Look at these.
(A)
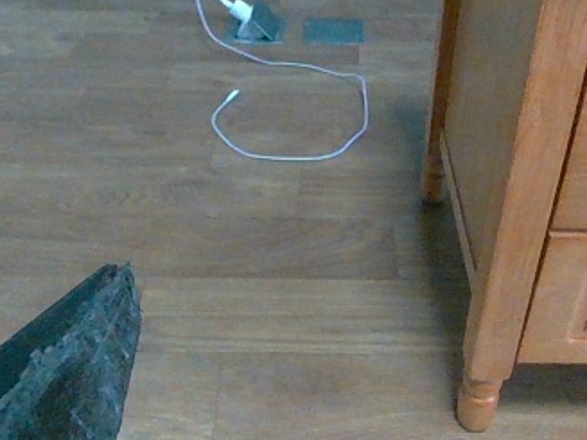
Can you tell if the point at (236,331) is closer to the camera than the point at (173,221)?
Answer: Yes
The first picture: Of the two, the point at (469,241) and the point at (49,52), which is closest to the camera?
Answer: The point at (469,241) is closer to the camera.
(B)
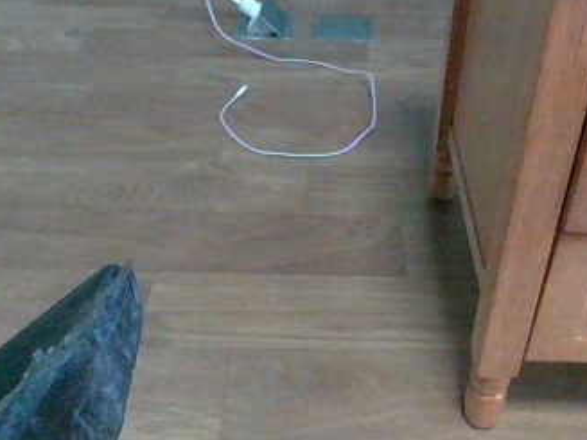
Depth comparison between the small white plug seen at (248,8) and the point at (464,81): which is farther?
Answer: The small white plug seen at (248,8) is further away.
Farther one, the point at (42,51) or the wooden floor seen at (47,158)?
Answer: the point at (42,51)
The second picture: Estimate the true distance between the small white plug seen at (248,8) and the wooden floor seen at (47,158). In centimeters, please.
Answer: ~53.7 centimetres
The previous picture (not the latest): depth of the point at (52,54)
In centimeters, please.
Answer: That's 130.6 centimetres.
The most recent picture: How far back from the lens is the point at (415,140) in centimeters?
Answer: About 108.3 centimetres from the camera.
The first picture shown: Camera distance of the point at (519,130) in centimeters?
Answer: Its depth is about 46.0 centimetres.
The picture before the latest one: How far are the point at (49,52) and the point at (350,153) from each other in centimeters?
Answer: Around 61.7 centimetres.
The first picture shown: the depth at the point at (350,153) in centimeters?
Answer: The depth is 106.6 centimetres.
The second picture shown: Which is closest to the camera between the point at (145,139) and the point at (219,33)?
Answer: It's the point at (145,139).
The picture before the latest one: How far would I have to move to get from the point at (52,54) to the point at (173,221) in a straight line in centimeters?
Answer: Around 54.0 centimetres.
